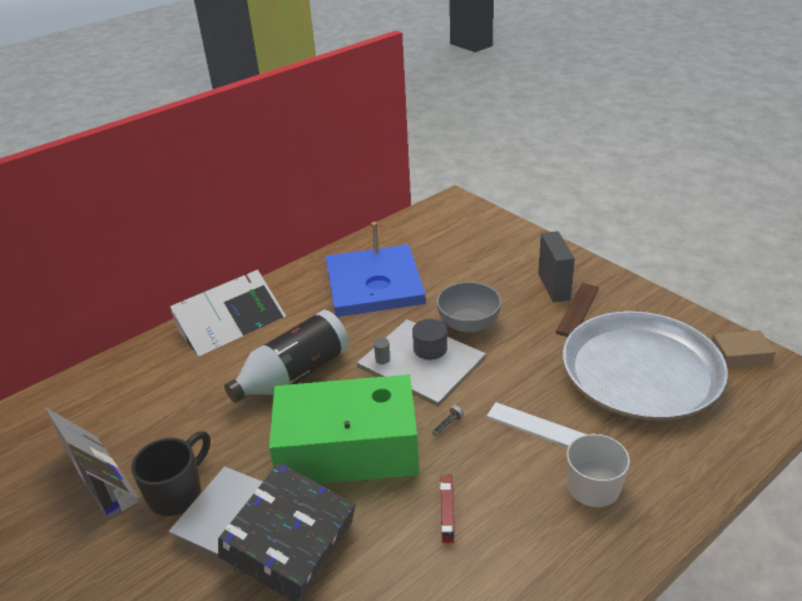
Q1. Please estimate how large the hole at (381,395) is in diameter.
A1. 1.0 inches.

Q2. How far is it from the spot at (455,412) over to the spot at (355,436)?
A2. 6.5 inches.

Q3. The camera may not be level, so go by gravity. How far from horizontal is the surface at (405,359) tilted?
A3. 0°.

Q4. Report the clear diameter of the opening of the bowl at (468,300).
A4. 3.6 inches.

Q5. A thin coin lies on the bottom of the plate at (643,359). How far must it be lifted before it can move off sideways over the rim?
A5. 0.8 inches.

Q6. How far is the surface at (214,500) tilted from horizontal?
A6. 0°.

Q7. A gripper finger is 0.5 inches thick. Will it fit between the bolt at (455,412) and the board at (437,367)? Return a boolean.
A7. True

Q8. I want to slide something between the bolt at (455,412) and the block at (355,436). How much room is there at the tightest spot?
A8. 0.9 inches.

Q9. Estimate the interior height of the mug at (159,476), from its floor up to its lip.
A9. 2.4 inches.

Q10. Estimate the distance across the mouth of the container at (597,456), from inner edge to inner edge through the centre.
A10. 2.7 inches.

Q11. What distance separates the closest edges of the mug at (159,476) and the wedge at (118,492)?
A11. 0.3 inches.

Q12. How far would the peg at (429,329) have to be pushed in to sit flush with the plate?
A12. 1.4 inches.

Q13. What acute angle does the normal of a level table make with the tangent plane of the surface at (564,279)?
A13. 0°.

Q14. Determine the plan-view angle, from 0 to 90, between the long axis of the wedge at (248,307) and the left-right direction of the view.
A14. 36°.

